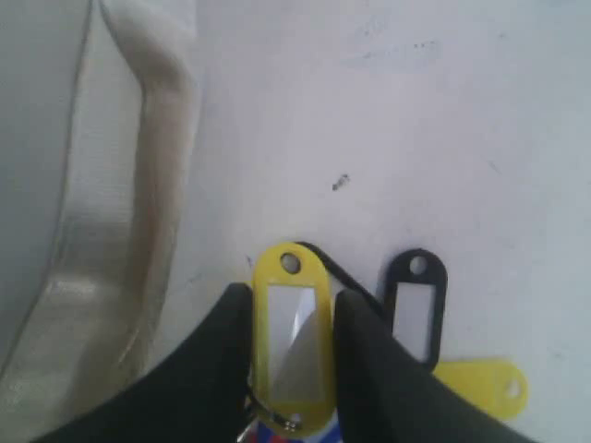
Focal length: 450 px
Query: The yellow tag at pixel x=292, y=368 and the point at pixel x=415, y=309: distance? No need to be exact. Reply in plain English.
Result: distance from the yellow tag at pixel x=292, y=368 to the point at pixel x=415, y=309 is roughly 8 centimeters
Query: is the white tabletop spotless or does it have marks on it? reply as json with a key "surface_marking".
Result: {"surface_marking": "small dark smudge"}
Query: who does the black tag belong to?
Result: can't tell from the photo
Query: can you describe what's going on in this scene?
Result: dark gripper fingers are at the bottom of the view, around a yellow tag with a pale label panel and a hole at one end. a black tag of a similar shape and another yellow piece lie nearby on a whitish surface. along the left side there's a beige, fabric-like object with a raised edge.
Query: Give the depth of the point at pixel x=415, y=309 relative to the camera. No need to be exact. Reply in plain English.
Result: The camera sees the point at pixel x=415, y=309 at a depth of 17 centimeters.
